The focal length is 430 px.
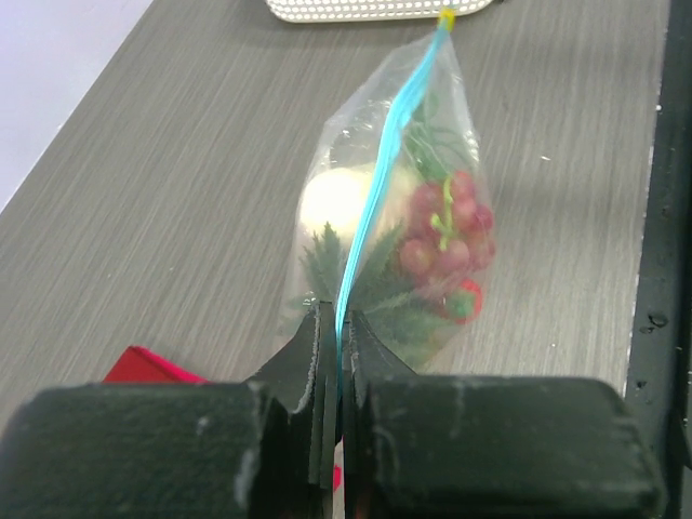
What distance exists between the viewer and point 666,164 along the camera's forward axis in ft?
1.39

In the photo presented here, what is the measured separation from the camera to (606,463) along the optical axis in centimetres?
3.1

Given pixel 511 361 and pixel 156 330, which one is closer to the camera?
pixel 511 361

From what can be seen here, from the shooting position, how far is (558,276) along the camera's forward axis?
0.38 m

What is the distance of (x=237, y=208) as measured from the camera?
18.37 inches

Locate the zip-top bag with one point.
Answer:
(357, 141)

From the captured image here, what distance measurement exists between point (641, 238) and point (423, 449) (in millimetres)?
439

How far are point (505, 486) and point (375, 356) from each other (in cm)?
6.8

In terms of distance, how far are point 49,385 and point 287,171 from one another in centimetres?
32.6

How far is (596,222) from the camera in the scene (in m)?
0.40

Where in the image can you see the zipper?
(384, 162)

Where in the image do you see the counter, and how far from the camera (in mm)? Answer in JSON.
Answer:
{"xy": [184, 184], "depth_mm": 493}

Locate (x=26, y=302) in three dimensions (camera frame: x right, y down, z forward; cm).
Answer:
(-35.2, 4.4, 46.1)

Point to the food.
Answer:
(443, 227)

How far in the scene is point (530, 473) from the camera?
1.18 inches

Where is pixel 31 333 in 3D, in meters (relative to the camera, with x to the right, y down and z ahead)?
(-0.333, 0.076, 0.444)

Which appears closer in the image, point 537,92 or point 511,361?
point 511,361

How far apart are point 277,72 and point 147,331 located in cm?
35.2

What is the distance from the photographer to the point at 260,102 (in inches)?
20.73

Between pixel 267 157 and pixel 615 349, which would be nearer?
pixel 615 349

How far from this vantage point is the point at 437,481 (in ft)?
0.10
